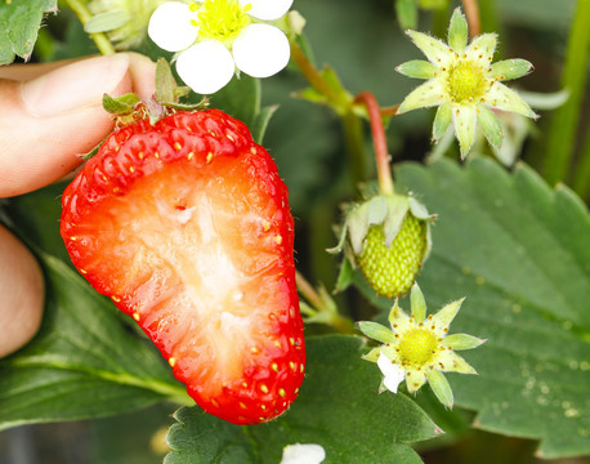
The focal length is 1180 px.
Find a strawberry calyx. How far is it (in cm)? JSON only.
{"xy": [148, 110], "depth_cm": 17.3}
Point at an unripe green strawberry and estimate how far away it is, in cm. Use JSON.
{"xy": [385, 242], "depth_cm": 17.8}
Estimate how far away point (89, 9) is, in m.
0.184
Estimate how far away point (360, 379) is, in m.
0.187
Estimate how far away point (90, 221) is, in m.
0.172
